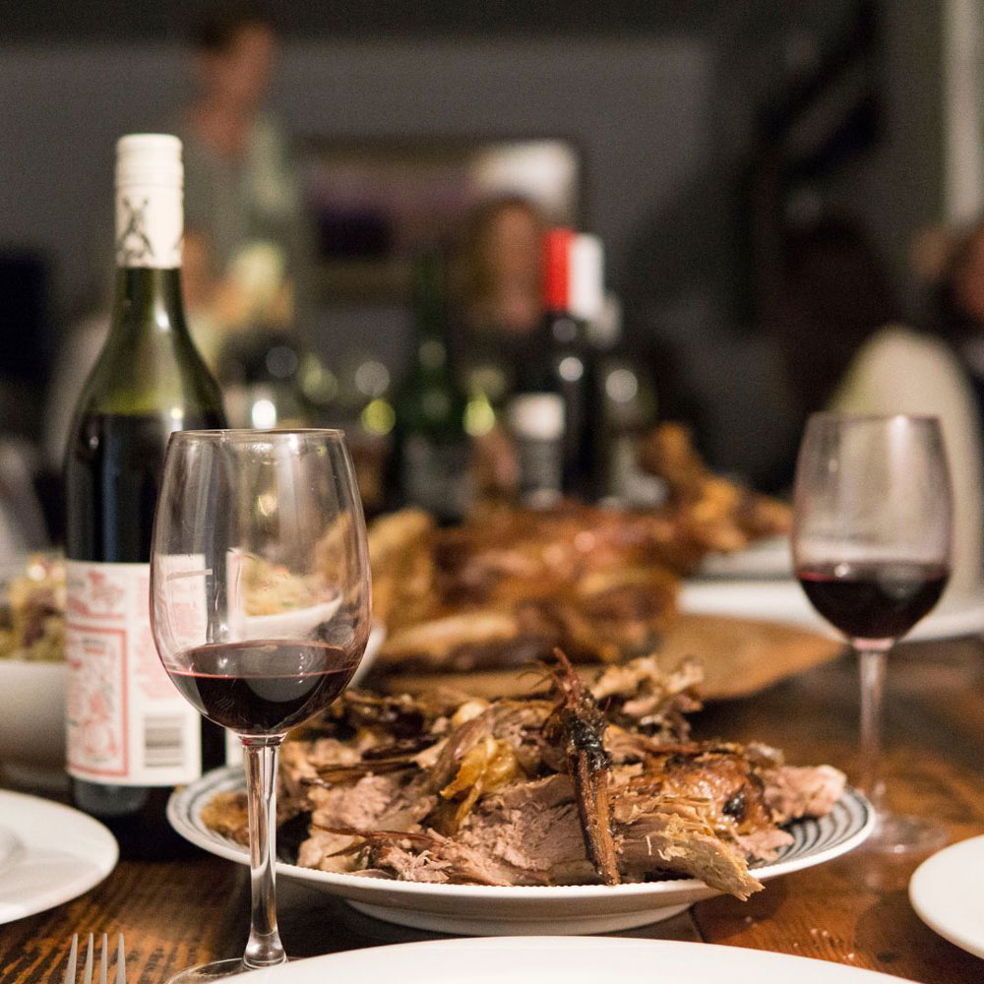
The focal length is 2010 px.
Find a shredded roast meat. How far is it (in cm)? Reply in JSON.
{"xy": [537, 786], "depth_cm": 76.0}
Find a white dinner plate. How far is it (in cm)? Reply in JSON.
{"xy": [522, 900], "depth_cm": 71.2}
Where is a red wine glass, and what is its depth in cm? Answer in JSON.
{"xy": [875, 561], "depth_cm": 94.2}
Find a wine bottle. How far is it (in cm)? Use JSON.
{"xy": [119, 518], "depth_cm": 86.9}
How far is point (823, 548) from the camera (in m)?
0.949
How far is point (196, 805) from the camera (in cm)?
81.9
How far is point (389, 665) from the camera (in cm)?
111.7
